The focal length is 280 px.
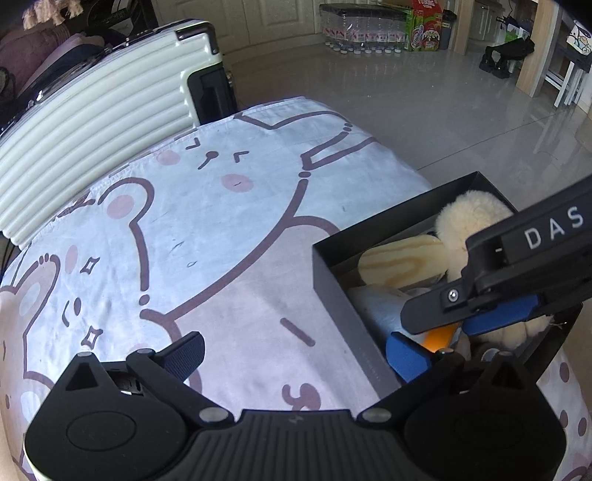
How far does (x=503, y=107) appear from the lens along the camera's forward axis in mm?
765

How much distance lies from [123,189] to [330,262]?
0.327 m

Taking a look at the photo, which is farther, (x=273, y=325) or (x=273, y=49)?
(x=273, y=49)

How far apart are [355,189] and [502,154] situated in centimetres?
67.5

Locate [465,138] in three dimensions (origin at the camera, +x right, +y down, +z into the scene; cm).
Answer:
(50.2, -39.1, 63.3)

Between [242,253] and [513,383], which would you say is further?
[242,253]

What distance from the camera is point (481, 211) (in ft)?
0.646

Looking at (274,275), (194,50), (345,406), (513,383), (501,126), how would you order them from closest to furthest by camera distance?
(513,383), (345,406), (274,275), (194,50), (501,126)

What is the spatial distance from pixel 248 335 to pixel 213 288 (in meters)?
0.060

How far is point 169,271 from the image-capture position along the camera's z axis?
272mm

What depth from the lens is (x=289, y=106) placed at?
404mm

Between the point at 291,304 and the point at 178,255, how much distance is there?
136 millimetres

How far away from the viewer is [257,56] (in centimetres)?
101.1

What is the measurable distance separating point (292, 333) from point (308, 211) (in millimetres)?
134

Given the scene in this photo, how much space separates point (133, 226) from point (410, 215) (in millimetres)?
321

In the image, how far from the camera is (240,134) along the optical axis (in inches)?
14.77

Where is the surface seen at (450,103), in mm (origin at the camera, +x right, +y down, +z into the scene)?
(553, -596, 738)

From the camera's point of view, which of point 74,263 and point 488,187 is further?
point 74,263

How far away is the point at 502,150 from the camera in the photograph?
0.611m

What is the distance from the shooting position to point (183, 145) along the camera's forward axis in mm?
368

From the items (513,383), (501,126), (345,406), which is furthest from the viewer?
(501,126)

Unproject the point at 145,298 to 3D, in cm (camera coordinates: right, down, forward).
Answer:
(-15.7, 2.8, 26.0)

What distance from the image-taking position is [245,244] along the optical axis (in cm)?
28.1
